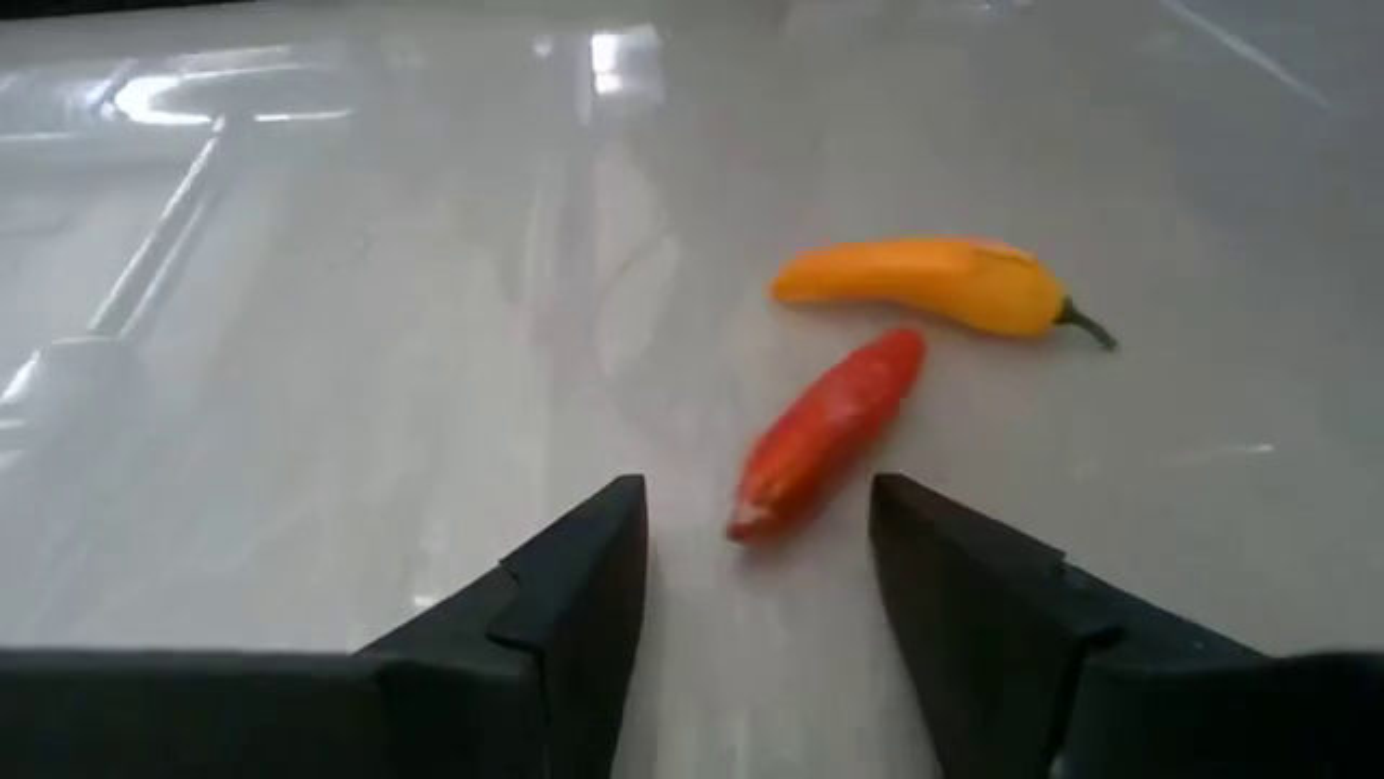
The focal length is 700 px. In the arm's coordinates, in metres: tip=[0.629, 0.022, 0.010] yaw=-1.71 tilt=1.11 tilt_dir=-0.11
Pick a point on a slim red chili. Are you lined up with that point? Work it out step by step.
Slim red chili: pixel (827, 429)
Where the gripper would land, going straight down: (762, 518)
Gap right in the picture ≈ 0.010 m
Gap up in the picture ≈ 0.013 m
Picture right, in the arm's axes = (cos(yaw), sin(yaw)) = (cos(-1.71), sin(-1.71)) = (-0.139, -0.990)
Picture up, in the arm's axes = (-sin(yaw), cos(yaw)) = (0.990, -0.139)
Move = gap right * picture right + gap up * picture up = 0.010 * (-0.139, -0.990) + 0.013 * (0.990, -0.139) = (0.011, -0.012) m
Goal = tip + move = (0.629, 0.022) + (0.011, -0.012) = (0.640, 0.010) m
Distance to move = sqrt(0.011^2 + (-0.012)^2) = 0.016 m
Lined up (within 0.02 m)? 0.016 < 0.02, so yes
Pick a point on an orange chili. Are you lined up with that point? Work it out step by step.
Orange chili: pixel (930, 286)
Where the gripper would land, going straight down: (762, 518)
Gap right in the picture ≈ 0.034 m
Gap up in the picture ≈ 0.045 m
Picture right, in the arm's axes = (cos(yaw), sin(yaw)) = (cos(-1.71), sin(-1.71)) = (-0.139, -0.990)
Picture up, in the arm's axes = (-sin(yaw), cos(yaw)) = (0.990, -0.139)
Move = gap right * picture right + gap up * picture up = 0.034 * (-0.139, -0.990) + 0.045 * (0.990, -0.139) = (0.040, -0.040) m
Goal = tip + move = (0.629, 0.022) + (0.040, -0.040) = (0.669, -0.018) m
Distance to move = sqrt(0.040^2 + (-0.040)^2) = 0.057 m
Lined up (within 0.02 m)? 0.057 >= 0.02, so no
